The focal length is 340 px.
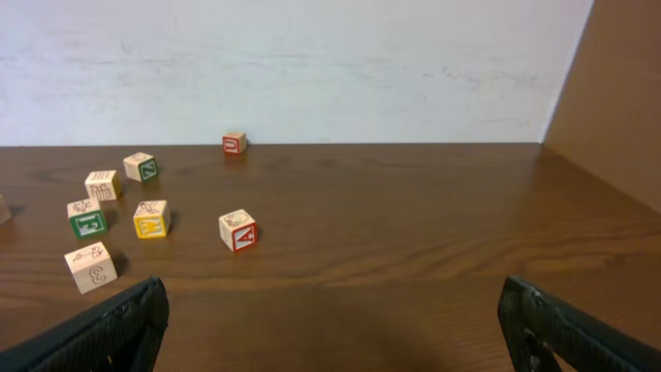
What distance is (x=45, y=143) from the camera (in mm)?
556

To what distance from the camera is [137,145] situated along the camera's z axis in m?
0.579

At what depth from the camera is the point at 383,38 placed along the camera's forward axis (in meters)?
0.552

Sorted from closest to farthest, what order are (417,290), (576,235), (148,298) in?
(148,298) → (417,290) → (576,235)

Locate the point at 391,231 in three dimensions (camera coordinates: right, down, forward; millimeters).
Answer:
(78, 57, 404)

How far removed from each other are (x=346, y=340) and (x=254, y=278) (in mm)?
109

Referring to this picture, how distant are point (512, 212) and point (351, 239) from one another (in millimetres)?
236

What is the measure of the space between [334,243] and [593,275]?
281mm

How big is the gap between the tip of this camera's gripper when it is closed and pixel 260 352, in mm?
201

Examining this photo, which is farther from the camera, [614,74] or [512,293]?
[614,74]

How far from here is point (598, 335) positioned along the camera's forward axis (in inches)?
2.46

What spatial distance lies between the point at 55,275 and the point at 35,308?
1.55 inches

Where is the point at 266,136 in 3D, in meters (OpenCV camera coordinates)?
(-0.109, -0.086, 0.605)

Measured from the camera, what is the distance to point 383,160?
1.881 feet

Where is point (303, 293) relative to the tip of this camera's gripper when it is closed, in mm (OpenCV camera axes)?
(-23, 68, 220)

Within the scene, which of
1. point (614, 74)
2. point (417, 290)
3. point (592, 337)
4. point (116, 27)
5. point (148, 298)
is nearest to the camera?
point (592, 337)

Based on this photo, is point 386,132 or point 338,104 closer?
point 338,104

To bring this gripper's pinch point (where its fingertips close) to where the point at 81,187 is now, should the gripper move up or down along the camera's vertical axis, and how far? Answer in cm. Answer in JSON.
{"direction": "up", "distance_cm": 3.1}

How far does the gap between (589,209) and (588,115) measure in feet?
0.692

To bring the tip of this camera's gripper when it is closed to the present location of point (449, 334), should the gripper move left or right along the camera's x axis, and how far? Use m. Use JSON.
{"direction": "right", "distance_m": 0.105}

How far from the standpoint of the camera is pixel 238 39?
52.3 centimetres

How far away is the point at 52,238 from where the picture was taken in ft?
1.191

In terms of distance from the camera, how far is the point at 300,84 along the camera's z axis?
0.569 metres

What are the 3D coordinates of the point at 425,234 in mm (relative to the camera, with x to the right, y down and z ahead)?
(117, 59, 404)

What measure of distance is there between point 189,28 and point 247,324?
1.452 feet

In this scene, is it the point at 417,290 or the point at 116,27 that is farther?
the point at 116,27

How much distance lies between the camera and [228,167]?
0.523 m
